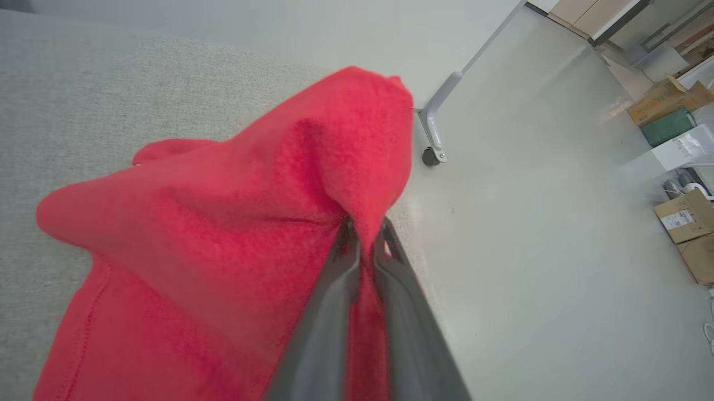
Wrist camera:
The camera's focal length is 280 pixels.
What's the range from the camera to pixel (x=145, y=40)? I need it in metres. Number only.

0.273

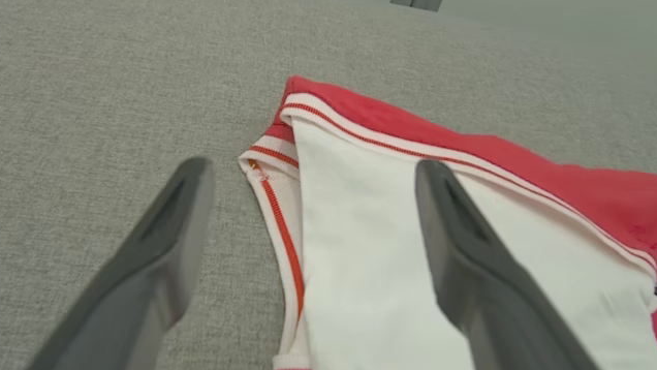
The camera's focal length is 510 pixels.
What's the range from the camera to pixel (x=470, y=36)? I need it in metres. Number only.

0.385

